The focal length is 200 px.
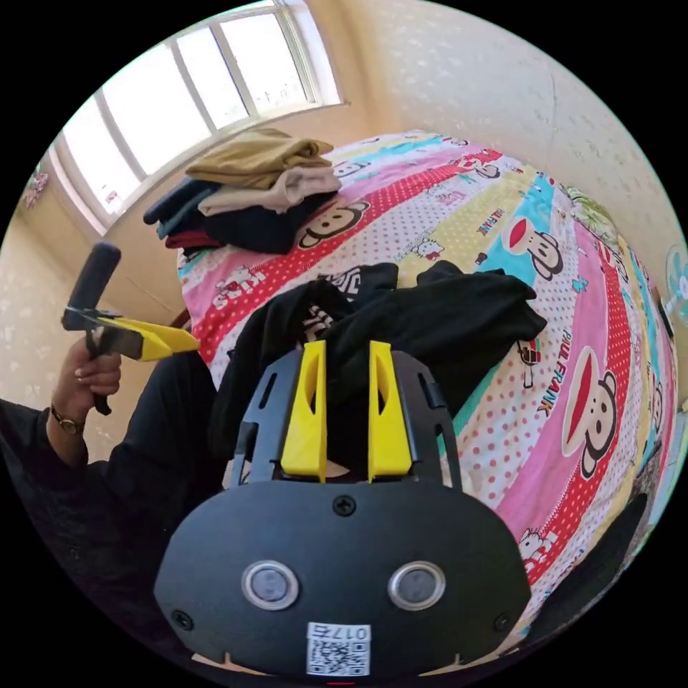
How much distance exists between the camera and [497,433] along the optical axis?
187mm

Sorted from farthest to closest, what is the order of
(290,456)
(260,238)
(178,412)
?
(260,238) → (178,412) → (290,456)

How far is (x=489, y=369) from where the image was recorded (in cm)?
21.1

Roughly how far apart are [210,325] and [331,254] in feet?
0.82

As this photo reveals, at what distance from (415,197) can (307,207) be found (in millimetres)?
264

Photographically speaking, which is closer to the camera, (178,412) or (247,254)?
(178,412)

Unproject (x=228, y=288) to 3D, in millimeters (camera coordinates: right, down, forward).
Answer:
(-223, -121, 338)

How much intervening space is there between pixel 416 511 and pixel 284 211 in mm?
450

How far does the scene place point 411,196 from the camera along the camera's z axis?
1.291ft

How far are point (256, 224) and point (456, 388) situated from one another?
17.84 inches

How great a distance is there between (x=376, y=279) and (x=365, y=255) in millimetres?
74

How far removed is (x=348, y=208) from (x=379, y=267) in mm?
237

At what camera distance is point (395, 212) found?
1.206ft

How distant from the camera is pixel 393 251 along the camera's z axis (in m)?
0.32

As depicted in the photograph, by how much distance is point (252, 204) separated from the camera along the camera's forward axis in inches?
12.21

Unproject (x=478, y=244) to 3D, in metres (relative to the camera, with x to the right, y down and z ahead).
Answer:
(0.260, -0.209, 0.307)

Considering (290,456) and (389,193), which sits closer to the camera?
(290,456)

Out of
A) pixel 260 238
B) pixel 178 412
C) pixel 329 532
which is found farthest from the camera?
pixel 260 238

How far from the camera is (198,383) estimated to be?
32.5 centimetres

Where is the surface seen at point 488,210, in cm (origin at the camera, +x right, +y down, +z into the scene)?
(35.5, -34.8, 34.6)

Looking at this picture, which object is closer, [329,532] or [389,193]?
[329,532]

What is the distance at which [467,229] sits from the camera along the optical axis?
325 millimetres

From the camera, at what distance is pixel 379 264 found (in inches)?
11.68
